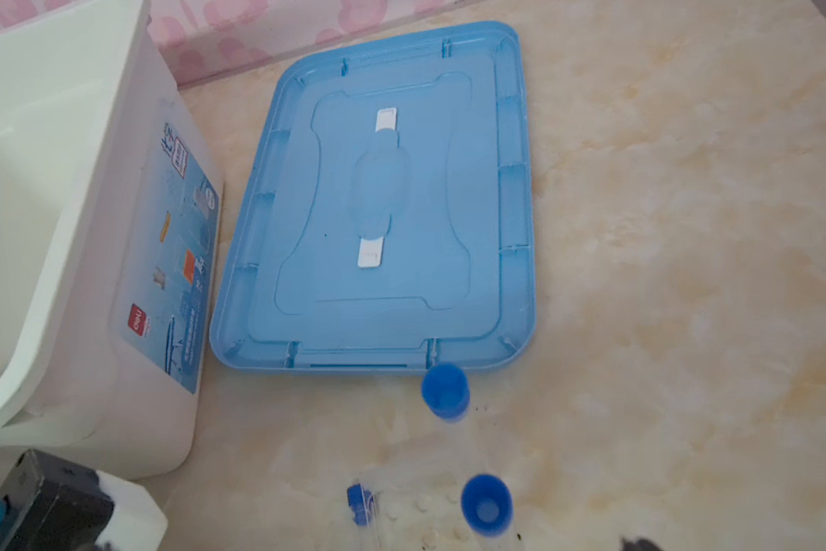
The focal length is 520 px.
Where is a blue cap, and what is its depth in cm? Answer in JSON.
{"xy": [444, 384], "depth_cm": 17.9}
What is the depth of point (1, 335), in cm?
45.8
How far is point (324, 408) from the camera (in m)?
0.364
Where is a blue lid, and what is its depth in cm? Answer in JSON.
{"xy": [377, 272], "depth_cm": 40.1}
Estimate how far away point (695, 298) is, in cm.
32.8
